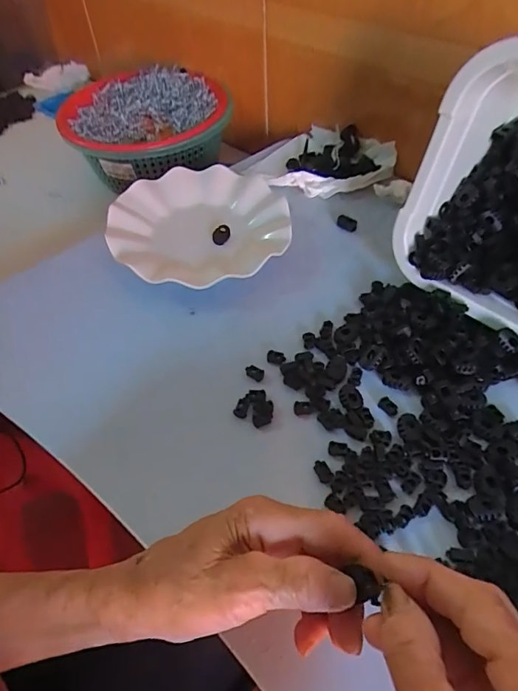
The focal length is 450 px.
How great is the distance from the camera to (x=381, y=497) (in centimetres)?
30.1

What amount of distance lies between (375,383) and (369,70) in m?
0.465

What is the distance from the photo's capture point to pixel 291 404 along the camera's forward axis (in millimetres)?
349

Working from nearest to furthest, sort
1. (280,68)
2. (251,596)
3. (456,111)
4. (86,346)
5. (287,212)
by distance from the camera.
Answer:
(251,596), (456,111), (86,346), (287,212), (280,68)

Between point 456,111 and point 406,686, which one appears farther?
point 456,111

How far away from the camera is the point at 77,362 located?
0.388 metres

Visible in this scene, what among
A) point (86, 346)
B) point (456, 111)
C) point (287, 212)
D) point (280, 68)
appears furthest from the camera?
point (280, 68)

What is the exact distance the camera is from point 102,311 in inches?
15.97

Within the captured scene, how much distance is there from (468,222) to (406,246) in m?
0.063

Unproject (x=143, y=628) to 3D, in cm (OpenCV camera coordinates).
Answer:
(-5.5, 13.4, 21.3)

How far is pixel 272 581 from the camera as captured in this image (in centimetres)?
20.6

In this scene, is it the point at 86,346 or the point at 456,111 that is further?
the point at 86,346

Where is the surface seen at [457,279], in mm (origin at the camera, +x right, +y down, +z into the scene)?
(171, -57, 387)

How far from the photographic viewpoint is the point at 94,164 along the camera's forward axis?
61.4 centimetres

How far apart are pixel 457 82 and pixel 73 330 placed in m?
0.362

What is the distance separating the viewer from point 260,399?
351 mm

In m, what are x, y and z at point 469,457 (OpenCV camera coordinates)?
(0.148, 0.078, 0.315)

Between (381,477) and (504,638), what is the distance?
14.3 cm

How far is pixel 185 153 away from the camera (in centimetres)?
58.2

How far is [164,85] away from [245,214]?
0.292 m

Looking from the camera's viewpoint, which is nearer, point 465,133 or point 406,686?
point 406,686

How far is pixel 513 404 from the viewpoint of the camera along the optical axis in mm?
344

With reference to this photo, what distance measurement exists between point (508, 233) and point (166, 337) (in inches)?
12.29
